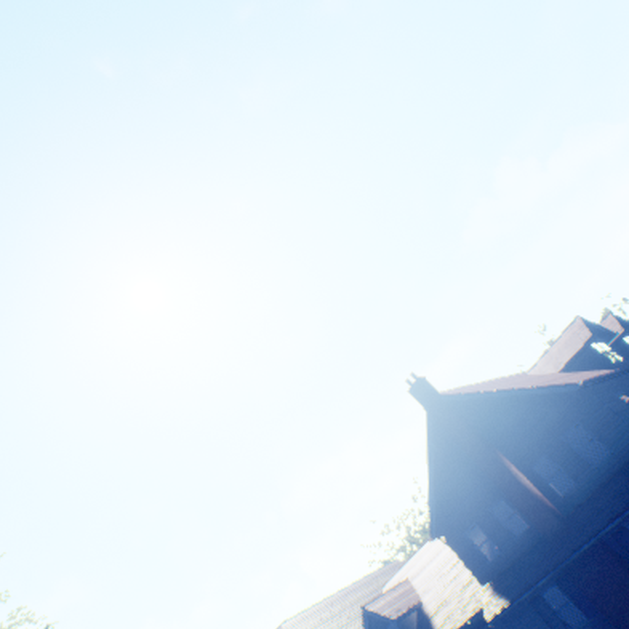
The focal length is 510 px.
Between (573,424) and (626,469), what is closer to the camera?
(626,469)

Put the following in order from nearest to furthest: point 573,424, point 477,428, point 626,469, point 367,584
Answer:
point 626,469
point 573,424
point 477,428
point 367,584

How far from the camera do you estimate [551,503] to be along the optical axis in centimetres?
2302

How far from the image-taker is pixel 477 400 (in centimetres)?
2503

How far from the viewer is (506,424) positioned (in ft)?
79.2

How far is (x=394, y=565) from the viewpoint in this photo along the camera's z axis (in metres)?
52.7

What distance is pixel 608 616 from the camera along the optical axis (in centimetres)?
2119

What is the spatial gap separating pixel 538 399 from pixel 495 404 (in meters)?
1.91

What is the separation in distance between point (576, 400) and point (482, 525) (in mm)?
7530

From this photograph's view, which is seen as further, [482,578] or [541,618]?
[482,578]

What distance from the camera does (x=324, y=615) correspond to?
43.8m

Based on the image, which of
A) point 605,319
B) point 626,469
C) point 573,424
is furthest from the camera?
point 605,319

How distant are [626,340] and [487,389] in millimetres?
13075

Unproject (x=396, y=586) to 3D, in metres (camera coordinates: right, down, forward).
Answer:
(4.61, 16.23, 31.98)

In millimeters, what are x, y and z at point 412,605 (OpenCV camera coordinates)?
(5139, 16059, 29691)

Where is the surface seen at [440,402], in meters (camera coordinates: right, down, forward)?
(5.87, 4.19, 25.66)

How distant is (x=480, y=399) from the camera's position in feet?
81.7

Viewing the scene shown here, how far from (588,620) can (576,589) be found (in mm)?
1131

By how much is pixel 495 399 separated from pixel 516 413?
1041 millimetres

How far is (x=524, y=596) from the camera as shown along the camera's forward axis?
73.8 feet

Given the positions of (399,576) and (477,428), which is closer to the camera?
(477,428)

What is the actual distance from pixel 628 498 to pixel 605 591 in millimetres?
4055

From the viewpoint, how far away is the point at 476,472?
2525cm
